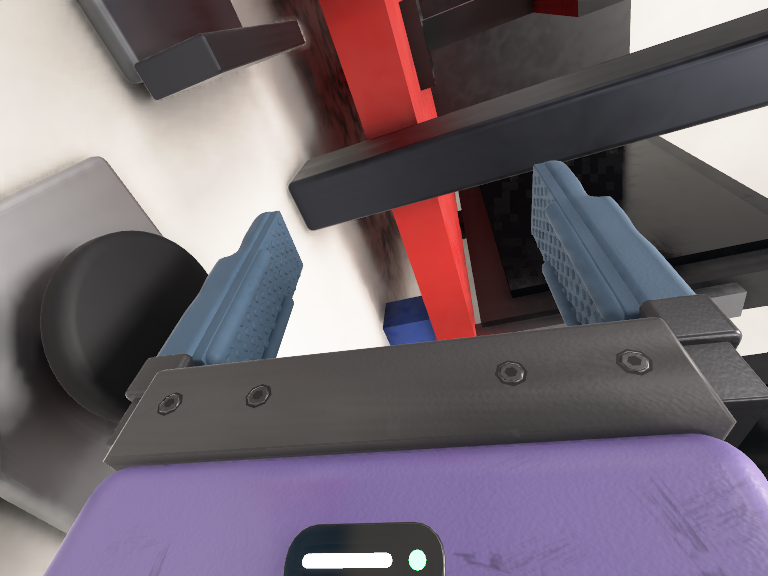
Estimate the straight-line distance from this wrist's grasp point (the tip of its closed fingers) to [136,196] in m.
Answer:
0.133

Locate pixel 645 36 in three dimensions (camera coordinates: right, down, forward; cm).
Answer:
(101.1, -97.3, 148.0)

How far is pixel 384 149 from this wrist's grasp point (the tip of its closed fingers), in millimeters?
193

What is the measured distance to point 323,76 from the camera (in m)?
0.515

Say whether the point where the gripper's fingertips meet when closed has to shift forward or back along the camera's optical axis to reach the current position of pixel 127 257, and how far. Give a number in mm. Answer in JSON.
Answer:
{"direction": "back", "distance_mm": 20}

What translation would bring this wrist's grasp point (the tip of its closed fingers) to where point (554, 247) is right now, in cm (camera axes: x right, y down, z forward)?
(4.5, 1.4, -3.0)

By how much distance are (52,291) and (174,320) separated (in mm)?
39

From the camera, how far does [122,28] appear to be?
0.596 ft

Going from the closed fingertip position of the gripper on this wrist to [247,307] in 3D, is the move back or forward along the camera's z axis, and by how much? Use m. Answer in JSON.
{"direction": "back", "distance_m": 0.039}

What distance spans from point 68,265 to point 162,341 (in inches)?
1.47

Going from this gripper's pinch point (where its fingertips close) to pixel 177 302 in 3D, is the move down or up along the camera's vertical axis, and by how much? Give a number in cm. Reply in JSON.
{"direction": "down", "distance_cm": 3.2}

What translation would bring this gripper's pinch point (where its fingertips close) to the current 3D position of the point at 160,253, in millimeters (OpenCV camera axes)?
(-93, 14, -6)

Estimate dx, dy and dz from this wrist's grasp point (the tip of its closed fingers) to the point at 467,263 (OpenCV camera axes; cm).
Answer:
(23.1, -4.3, 94.6)

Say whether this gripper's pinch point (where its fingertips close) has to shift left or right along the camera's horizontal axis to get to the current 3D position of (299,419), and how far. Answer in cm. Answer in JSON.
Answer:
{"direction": "left", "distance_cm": 2.2}

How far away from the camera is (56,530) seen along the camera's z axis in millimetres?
126

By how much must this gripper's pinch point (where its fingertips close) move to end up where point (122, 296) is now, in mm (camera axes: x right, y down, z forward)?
(-95, 30, -25)

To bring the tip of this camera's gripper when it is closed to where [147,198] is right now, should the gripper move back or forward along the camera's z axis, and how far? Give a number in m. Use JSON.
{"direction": "forward", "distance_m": 0.039}

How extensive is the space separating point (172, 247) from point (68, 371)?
5.8 centimetres

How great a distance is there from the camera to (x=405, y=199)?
333 mm

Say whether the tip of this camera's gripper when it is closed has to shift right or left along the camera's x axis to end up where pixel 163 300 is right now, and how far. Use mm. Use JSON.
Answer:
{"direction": "left", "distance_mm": 90}
